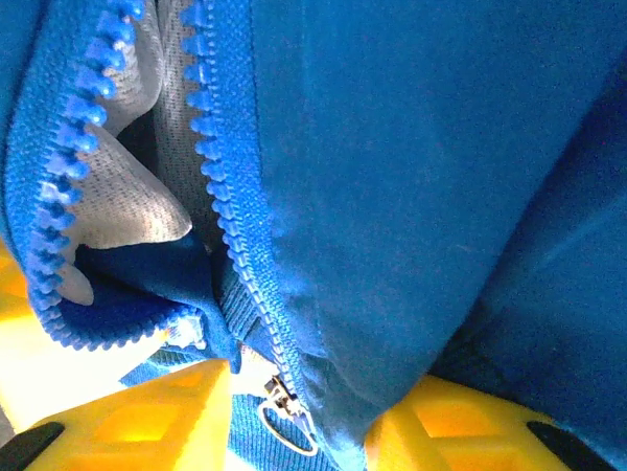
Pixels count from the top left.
How far to the side of the end effector does the zipper teeth located at x=49, y=225 lie?
Answer: left: 46 mm
Give the up/down error between the gripper's forward axis and the zipper teeth located at x=49, y=225, measured in the wrist camera view.
Answer: up: 39 mm
What depth does the camera see the zipper teeth located at x=49, y=225 at?
Answer: 77 mm
